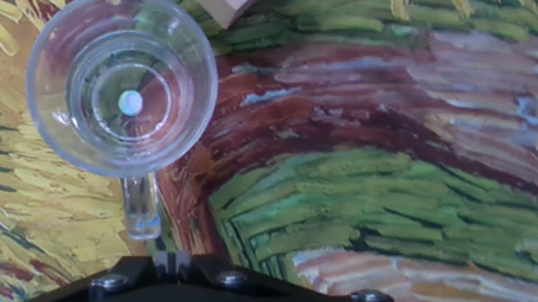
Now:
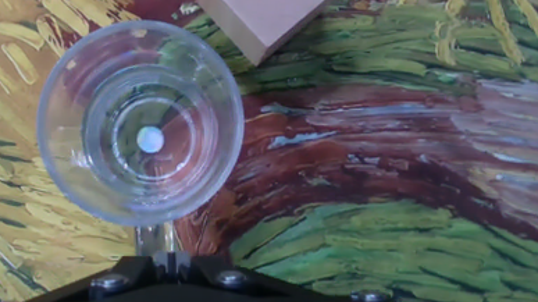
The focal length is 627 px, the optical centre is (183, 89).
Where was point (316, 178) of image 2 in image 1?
[285, 131]
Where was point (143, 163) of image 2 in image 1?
[125, 125]
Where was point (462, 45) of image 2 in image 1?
[415, 0]
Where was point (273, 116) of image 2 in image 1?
[243, 75]
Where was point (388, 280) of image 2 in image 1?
[355, 220]
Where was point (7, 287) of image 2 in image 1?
[2, 248]
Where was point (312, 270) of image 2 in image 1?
[285, 215]
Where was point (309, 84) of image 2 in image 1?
[276, 43]
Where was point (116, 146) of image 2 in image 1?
[96, 111]
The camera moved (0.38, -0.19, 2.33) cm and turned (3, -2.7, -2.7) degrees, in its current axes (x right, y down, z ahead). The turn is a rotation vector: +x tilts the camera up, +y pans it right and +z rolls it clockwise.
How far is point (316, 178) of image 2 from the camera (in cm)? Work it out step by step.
In image 1: (285, 131)
Lens distortion: small
With the camera's turn undone = (285, 131) rotated by (-3, 2.7, 2.7) degrees = (313, 170)
Parallax in y = 170 - 178 = -8 px, too small to triangulate
Depth ≈ 39.7 cm
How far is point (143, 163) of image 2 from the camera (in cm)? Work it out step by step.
In image 1: (125, 125)
Lens distortion: small
With the camera's turn undone = (125, 125) rotated by (-3, 2.7, 2.7) degrees = (152, 156)
Parallax in x = 152 - 143 = 9 px, too small to triangulate
Depth ≈ 38.1 cm
